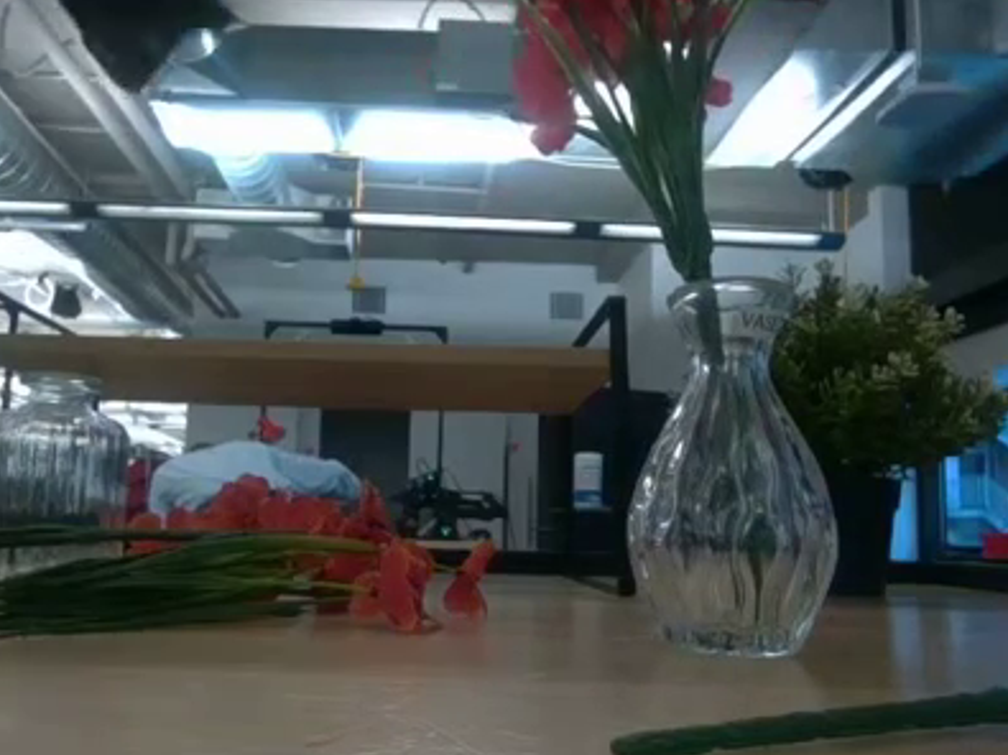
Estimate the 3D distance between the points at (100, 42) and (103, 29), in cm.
1.3
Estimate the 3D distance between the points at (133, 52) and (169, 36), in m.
0.02
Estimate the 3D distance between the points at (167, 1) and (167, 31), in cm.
8.5
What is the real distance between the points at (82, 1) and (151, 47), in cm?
6.6
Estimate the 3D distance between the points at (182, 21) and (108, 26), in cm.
4.4
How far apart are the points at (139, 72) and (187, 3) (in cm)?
9.4
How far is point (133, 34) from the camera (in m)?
0.42
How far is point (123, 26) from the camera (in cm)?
36.0
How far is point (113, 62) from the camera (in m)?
0.40
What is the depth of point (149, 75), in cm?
42.3
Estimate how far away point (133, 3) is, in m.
0.35
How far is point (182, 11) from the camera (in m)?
0.34
